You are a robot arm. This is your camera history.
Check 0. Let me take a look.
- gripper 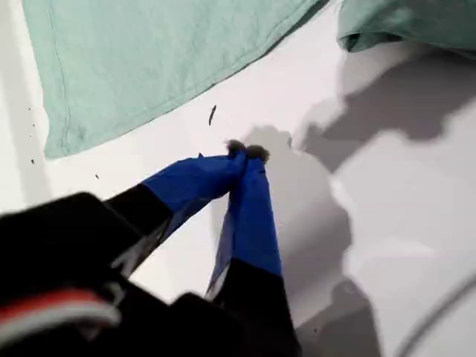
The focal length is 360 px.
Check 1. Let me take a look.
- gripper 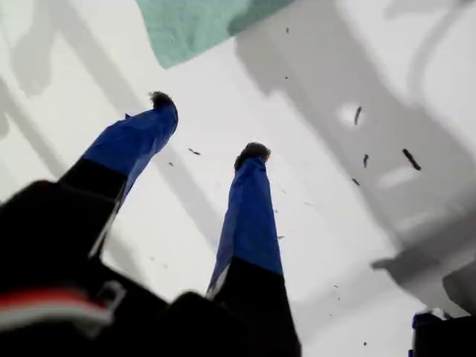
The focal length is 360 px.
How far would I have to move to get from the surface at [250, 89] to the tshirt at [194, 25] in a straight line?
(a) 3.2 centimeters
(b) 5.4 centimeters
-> b
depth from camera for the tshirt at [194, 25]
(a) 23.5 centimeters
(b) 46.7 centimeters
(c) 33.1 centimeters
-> a
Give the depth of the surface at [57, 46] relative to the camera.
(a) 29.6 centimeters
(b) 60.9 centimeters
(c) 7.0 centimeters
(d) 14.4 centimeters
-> a
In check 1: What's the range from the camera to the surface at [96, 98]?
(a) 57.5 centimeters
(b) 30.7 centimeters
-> b
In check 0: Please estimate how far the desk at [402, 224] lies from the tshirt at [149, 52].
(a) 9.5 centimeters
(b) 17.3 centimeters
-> b
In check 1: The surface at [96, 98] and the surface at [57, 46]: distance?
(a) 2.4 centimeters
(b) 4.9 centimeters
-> b
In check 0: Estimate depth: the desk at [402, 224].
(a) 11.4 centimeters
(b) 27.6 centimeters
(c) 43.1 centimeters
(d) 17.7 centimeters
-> d
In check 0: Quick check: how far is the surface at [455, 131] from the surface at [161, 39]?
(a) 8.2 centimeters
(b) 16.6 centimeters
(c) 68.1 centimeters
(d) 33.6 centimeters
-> b
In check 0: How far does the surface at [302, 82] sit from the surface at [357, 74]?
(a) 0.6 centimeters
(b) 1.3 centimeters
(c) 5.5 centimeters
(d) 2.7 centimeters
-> d
